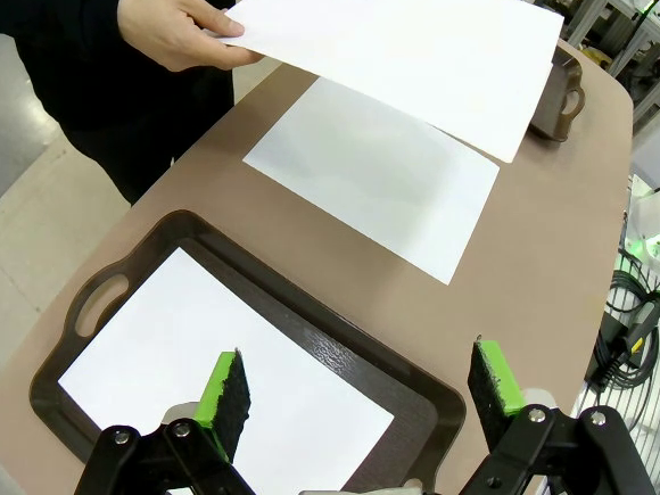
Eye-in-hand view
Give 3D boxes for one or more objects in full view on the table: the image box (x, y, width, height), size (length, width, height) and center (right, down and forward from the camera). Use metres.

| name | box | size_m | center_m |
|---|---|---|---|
| dark brown tray | [30, 211, 435, 281] | [0.422, 0.289, 0.022] | [-0.097, 0.165, 0.380] |

